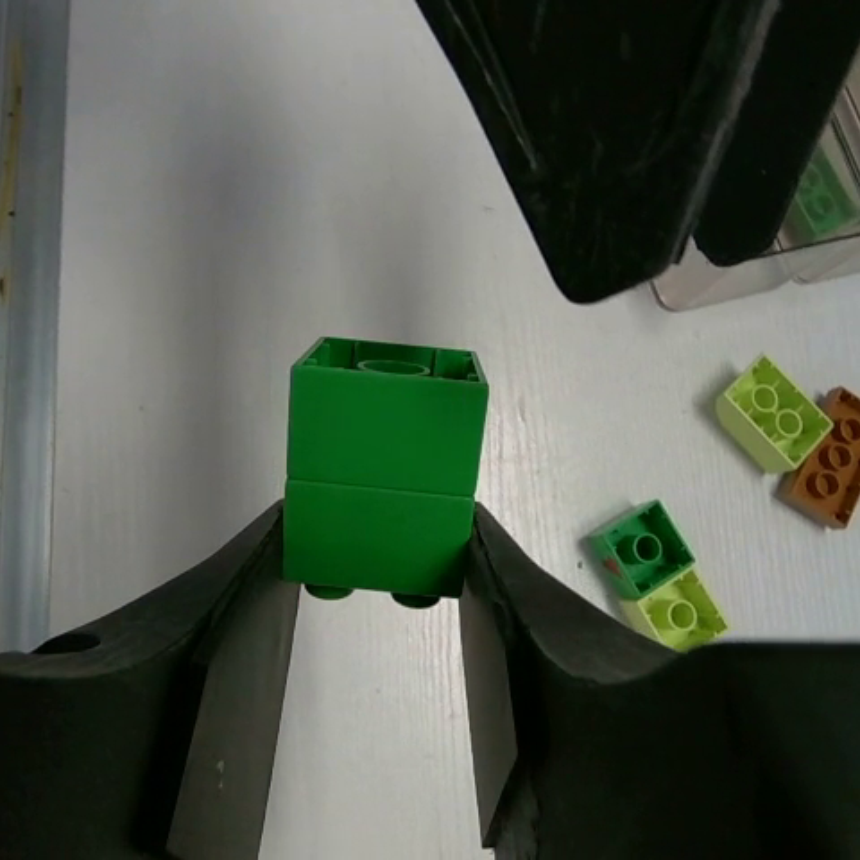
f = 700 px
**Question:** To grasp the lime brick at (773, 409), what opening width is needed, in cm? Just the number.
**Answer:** 4.8

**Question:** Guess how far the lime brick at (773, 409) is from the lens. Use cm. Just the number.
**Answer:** 32.5

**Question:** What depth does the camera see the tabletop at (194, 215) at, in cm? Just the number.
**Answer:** 33.1

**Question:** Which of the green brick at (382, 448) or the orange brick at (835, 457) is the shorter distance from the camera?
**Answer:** green brick

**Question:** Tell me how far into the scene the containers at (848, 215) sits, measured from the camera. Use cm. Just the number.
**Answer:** 34.0

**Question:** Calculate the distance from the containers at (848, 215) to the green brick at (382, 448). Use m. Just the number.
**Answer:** 0.334

